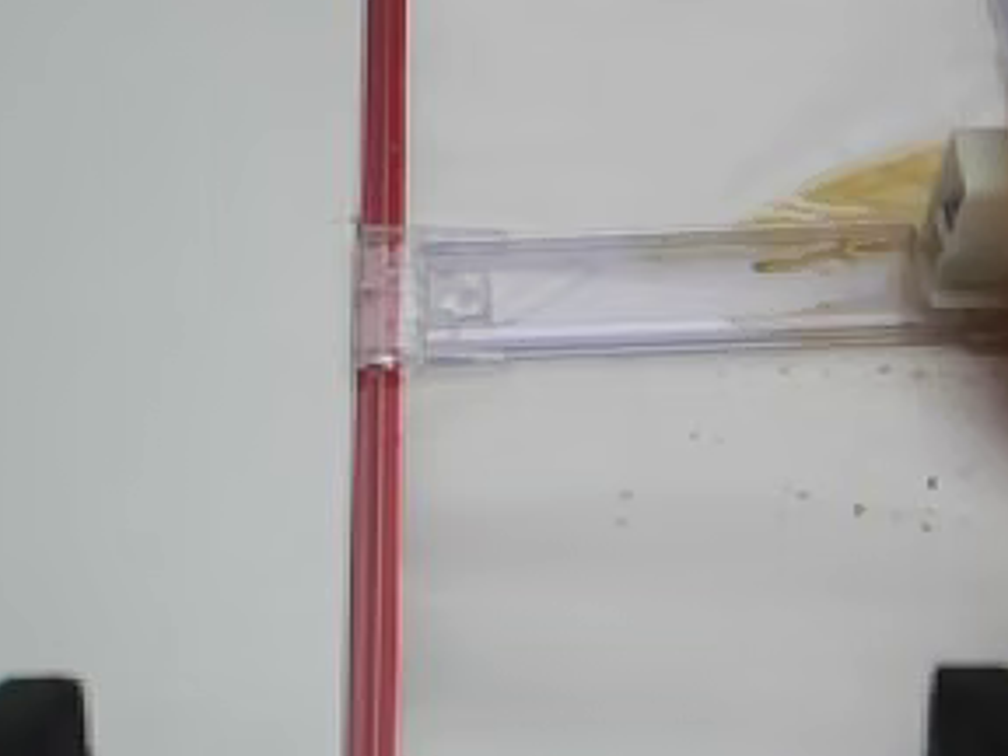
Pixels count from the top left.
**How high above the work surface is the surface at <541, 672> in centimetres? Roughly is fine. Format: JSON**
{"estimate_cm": 0}

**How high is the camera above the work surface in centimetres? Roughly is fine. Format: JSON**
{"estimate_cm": 33}

